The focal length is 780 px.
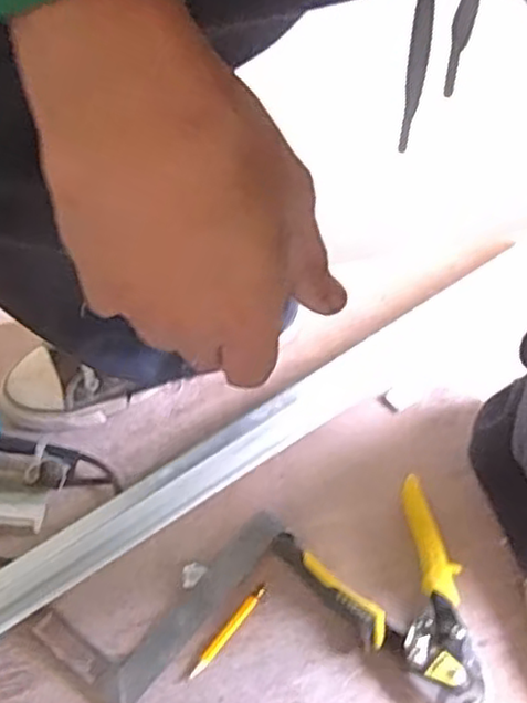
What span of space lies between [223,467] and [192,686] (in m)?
0.18

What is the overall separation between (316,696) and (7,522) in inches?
11.06

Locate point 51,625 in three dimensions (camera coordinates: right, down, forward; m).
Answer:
(-0.164, 0.211, 0.574)

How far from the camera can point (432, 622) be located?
584mm

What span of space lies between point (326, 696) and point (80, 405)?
317 millimetres

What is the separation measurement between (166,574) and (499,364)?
14.75 inches

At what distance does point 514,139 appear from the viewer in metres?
0.84

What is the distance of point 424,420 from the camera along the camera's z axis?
2.379 feet

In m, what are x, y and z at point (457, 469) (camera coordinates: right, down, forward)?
(0.175, 0.107, 0.703)

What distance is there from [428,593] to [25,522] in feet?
1.08

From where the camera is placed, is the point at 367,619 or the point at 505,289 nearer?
the point at 367,619

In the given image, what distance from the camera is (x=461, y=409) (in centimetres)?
73.3

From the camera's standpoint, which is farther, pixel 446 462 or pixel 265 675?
pixel 446 462

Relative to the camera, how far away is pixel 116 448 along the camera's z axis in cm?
68.3

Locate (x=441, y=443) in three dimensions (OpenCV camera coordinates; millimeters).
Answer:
(163, 86, 717)

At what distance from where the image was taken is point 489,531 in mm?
662

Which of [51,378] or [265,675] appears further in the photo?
[51,378]

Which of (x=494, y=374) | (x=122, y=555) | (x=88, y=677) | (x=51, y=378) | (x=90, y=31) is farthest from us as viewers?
(x=494, y=374)

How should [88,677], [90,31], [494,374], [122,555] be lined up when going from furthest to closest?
[494,374] → [122,555] → [88,677] → [90,31]

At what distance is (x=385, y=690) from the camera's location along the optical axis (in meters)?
0.56

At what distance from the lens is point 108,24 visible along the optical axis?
244 millimetres

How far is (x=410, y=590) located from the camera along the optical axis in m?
0.63
